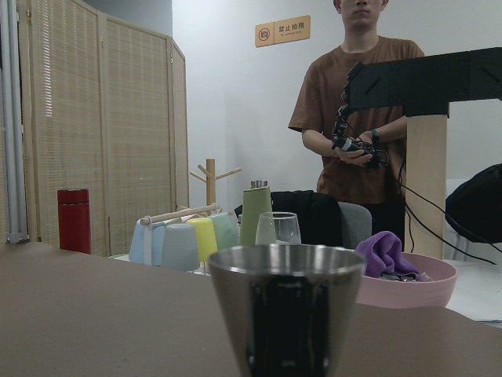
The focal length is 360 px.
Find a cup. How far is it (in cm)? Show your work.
Pixel: (278, 227)
Edge pixels: (256, 228), (298, 227)
Size in pixels = sqrt((298 - 256)**2 + (228 - 227)**2) = 42 px
True size ~ 6.7 cm
Distance = focal length * true size / size in pixels = 360 * 6.7 / 42 = 57.4 cm
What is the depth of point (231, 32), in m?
2.666
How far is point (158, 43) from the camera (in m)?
1.887
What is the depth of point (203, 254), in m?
0.738
